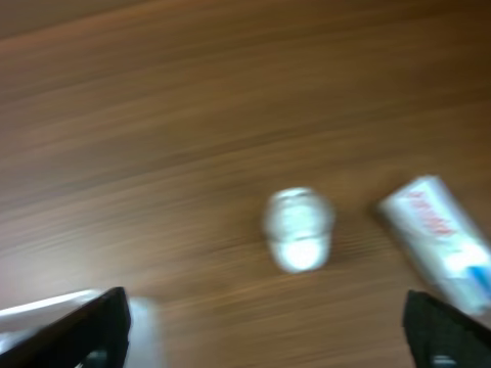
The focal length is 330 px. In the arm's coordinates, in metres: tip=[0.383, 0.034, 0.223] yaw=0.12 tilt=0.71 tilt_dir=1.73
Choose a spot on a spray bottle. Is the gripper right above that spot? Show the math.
Spray bottle: pixel (300, 227)
Going straight down, the gripper lands at: (282, 286)
Offset right in the picture ≈ 0.012 m
Offset up in the picture ≈ 0.040 m
Picture right, in the arm's axes = (cos(yaw), sin(yaw)) = (cos(0.12), sin(0.12)) = (0.993, 0.120)
Picture up, in the arm's axes = (-sin(yaw), cos(yaw)) = (-0.120, 0.993)
Move = offset right × picture right + offset up × picture up = 0.012 × (0.993, 0.120) + 0.040 × (-0.120, 0.993) = (0.007, 0.041) m
Goal = tip + move = (0.383, 0.034) + (0.007, 0.041) = (0.390, 0.075) m
Length of the move = √(0.007² + 0.041²) = 0.042 m
Lined up (within 0.02 m)? 0.042 ≥ 0.02, so no
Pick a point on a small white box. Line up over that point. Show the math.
Small white box: pixel (449, 256)
Going straight down, the gripper lands at: (282, 286)
Offset right in the picture ≈ 0.148 m
Offset up in the picture ≈ 0.027 m
Picture right, in the arm's axes = (cos(yaw), sin(yaw)) = (cos(0.12), sin(0.12)) = (0.993, 0.120)
Picture up, in the arm's axes = (-sin(yaw), cos(yaw)) = (-0.120, 0.993)
Move = offset right × picture right + offset up × picture up = 0.148 × (0.993, 0.120) + 0.027 × (-0.120, 0.993) = (0.144, 0.045) m
Goal = tip + move = (0.383, 0.034) + (0.144, 0.045) = (0.527, 0.079) m
Length of the move = √(0.144² + 0.045²) = 0.151 m
Lined up before the move (within 0.02 m)? 0.151 ≥ 0.02, so no
